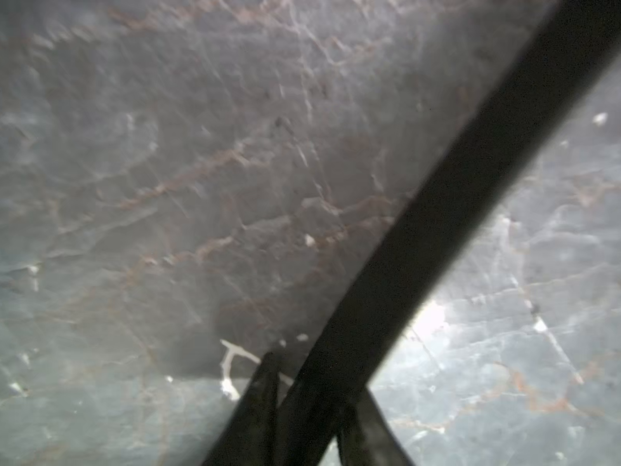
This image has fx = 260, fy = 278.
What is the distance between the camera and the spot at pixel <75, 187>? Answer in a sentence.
The spot at pixel <75, 187> appears at a camera distance of 0.073 metres.
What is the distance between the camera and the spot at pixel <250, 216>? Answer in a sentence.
The spot at pixel <250, 216> appears at a camera distance of 0.079 metres.
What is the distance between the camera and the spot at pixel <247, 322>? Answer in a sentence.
The spot at pixel <247, 322> appears at a camera distance of 0.088 metres.
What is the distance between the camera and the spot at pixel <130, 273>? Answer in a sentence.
The spot at pixel <130, 273> appears at a camera distance of 0.081 metres.
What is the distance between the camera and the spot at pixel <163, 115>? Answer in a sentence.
The spot at pixel <163, 115> appears at a camera distance of 0.070 metres.
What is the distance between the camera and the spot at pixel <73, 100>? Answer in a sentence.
The spot at pixel <73, 100> appears at a camera distance of 0.067 metres.
